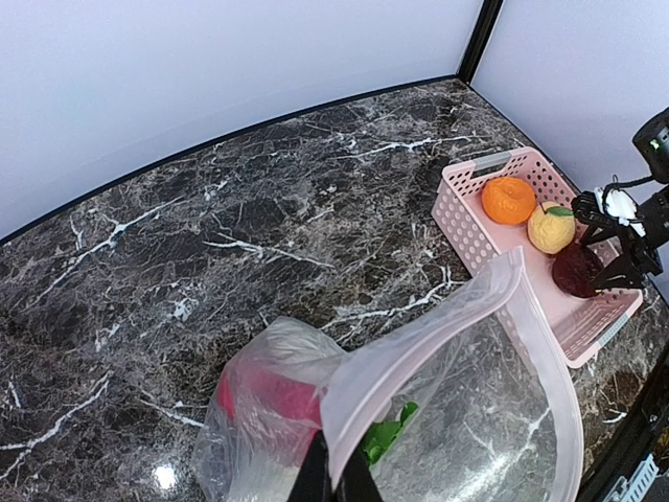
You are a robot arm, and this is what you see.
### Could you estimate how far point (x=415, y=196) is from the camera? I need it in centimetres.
51.8 cm.

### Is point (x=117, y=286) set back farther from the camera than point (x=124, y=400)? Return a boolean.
True

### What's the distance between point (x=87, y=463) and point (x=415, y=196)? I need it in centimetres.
56.0 cm.

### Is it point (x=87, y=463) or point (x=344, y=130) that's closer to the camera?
Point (x=87, y=463).

